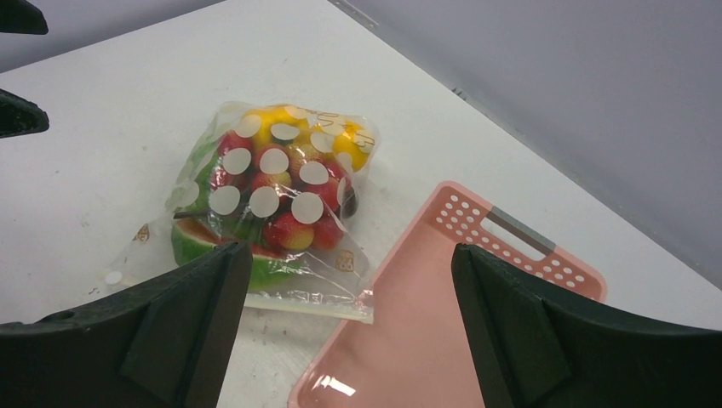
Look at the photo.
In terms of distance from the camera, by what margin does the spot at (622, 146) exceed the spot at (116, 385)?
By about 48.2 centimeters.
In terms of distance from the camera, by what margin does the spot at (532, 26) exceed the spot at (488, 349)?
By about 43.3 centimeters.
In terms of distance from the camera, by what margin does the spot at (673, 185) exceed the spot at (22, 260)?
By about 14.9 centimeters.
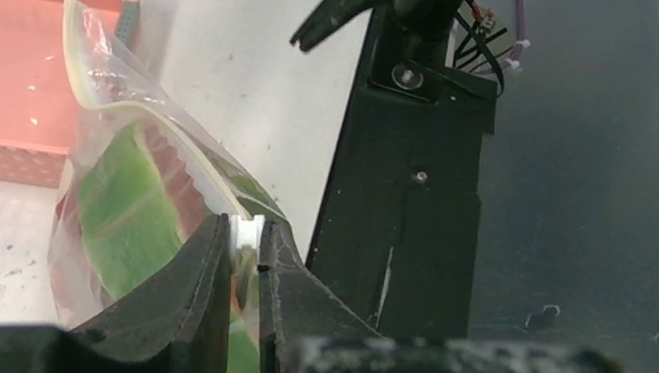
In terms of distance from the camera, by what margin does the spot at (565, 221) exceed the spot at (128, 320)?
By about 45.4 centimeters.
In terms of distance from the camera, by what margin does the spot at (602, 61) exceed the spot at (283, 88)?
By about 9.6 centimeters.
